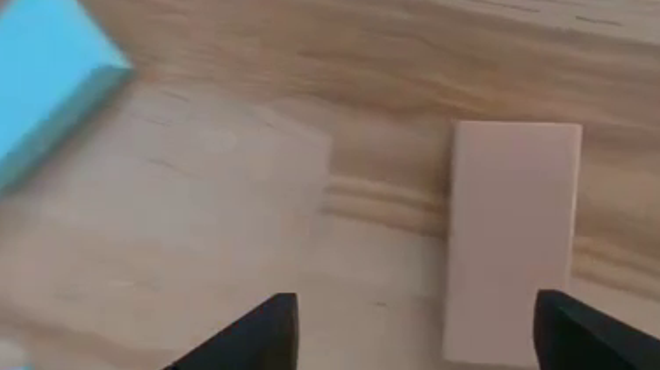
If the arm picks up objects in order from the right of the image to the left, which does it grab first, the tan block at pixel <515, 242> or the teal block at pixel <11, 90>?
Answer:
the tan block
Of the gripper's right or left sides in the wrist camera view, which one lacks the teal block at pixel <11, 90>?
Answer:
right
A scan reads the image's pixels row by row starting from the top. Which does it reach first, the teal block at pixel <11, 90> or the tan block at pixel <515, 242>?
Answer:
the teal block
